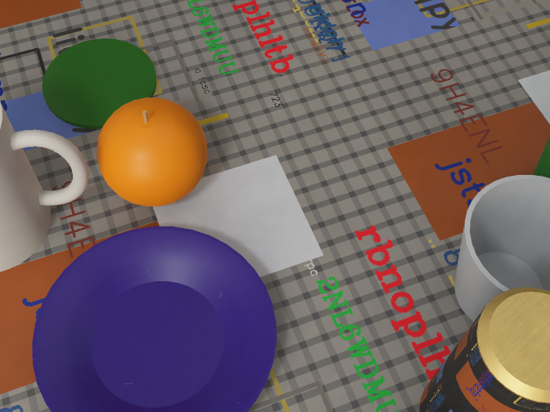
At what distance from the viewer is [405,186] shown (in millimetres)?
510

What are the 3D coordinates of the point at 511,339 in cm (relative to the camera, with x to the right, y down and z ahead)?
(10.3, 5.8, 31.2)

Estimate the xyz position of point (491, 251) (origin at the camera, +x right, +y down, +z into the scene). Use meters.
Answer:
(0.145, 0.030, 0.480)

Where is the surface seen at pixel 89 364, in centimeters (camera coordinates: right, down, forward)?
(-11.3, 9.7, 43.2)

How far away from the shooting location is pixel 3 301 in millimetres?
456

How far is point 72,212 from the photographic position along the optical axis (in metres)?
0.49

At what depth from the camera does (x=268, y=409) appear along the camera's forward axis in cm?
42.6

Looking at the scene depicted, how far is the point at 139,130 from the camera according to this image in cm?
44.5

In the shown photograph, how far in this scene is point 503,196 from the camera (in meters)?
0.43

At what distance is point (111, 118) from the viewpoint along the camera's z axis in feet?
1.51

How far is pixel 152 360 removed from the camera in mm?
435

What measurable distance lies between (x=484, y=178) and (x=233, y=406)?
245mm

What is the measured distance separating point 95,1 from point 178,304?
0.29m

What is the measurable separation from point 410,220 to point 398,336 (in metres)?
0.09

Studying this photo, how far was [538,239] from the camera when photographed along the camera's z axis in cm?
45.9

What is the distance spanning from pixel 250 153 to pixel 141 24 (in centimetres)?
15.7

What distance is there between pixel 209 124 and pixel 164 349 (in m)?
0.18
